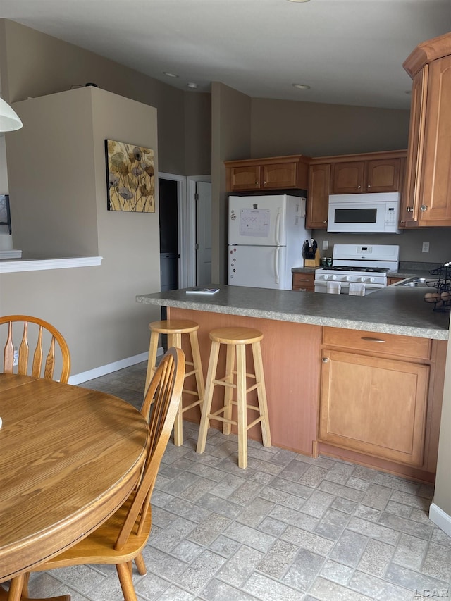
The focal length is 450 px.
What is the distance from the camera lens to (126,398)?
3373mm

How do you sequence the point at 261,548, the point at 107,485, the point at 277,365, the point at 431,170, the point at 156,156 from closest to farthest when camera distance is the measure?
the point at 107,485, the point at 261,548, the point at 431,170, the point at 277,365, the point at 156,156

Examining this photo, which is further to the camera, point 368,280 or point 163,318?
point 163,318

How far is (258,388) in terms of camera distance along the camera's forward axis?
2.53 m

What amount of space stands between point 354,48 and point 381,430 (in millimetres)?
2690

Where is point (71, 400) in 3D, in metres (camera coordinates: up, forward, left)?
(-0.34, 1.52, 0.53)

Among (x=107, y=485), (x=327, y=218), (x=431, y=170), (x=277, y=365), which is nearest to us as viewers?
(x=107, y=485)

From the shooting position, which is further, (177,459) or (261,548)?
(177,459)

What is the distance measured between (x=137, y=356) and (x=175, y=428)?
1.76m

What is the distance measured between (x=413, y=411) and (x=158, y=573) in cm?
136

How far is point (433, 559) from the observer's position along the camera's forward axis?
1725 mm

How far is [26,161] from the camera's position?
411 centimetres

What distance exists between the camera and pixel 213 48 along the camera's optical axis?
392 cm

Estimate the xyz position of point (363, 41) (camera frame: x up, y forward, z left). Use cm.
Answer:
(179, 309, -96)

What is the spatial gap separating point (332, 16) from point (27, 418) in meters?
2.84

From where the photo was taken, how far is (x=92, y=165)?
3705mm

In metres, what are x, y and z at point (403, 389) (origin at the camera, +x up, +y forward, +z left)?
(-0.44, 2.18, -0.87)

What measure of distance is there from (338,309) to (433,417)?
68 cm

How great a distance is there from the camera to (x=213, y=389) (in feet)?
9.36

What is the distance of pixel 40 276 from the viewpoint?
3.45 metres

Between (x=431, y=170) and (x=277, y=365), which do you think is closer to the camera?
(x=431, y=170)

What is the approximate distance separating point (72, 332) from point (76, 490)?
288 cm

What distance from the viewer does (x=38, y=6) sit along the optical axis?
351cm
